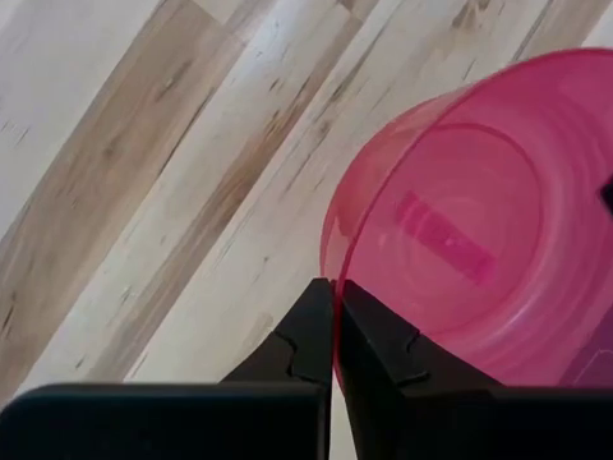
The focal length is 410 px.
Q1. How far does the surface at (312, 79) lie from the point of view of this shot?
Options: 17 in | 9 in
A1. 9 in

Q2. What's the depth of the surface at (543, 295) in this frame?
Options: 6 in | 4 in
A2. 6 in

Q3. How far does the surface at (586, 207) lie from the point of view of this shot?
Options: 35 in | 11 in | 6 in | 19 in
A3. 6 in

Q4. How far from the camera would you say the surface at (611, 87) is?
Options: 37 in | 5 in | 9 in | 18 in
A4. 5 in

